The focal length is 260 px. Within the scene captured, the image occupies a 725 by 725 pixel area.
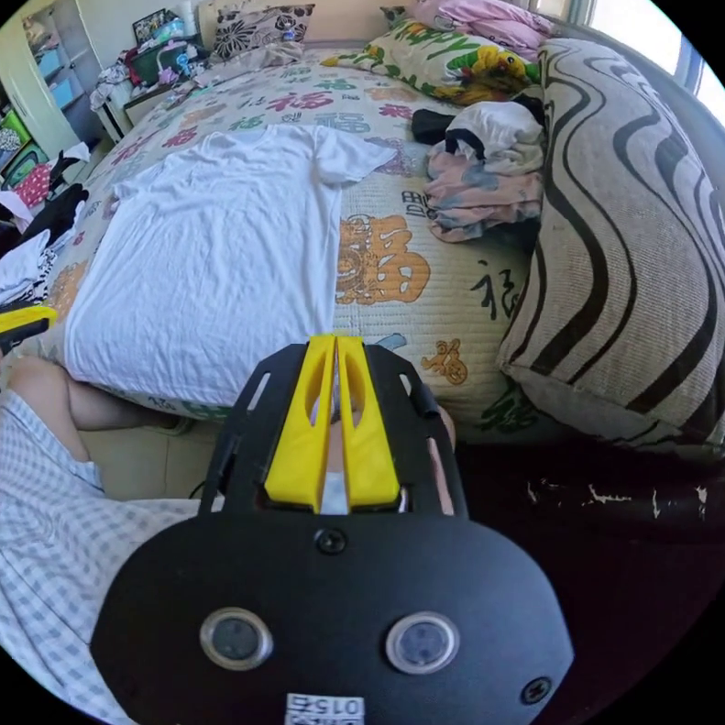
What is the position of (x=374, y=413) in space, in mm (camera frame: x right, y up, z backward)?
(4, -16, -82)

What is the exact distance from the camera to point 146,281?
0.959 ft

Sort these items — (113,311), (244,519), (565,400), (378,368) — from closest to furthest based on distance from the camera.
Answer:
1. (244,519)
2. (378,368)
3. (565,400)
4. (113,311)

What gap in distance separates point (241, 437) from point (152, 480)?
2.944 feet

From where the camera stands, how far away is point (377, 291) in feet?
1.00

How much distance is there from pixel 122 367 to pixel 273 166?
1.413 ft

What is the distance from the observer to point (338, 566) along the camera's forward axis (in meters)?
0.04

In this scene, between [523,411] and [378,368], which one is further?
[523,411]

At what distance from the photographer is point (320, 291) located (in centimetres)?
29.5

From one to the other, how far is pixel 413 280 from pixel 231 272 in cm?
24.1

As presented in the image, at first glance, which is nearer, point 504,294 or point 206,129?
point 504,294

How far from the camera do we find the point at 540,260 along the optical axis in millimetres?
210

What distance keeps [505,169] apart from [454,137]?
10.1 centimetres

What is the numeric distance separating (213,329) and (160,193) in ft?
1.26

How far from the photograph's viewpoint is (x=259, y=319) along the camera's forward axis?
28.3 centimetres

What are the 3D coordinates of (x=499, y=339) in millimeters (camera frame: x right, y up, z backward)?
(172, 26, -298)

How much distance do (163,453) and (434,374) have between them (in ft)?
2.73

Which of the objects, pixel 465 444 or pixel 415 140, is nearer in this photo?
pixel 465 444

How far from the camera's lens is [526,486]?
24.6 cm

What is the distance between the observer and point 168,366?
27.5cm

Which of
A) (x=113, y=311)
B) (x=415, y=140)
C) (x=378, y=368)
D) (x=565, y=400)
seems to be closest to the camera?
(x=378, y=368)

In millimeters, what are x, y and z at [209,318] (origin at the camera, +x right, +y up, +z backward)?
(-190, 53, -282)

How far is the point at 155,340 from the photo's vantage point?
0.28 metres
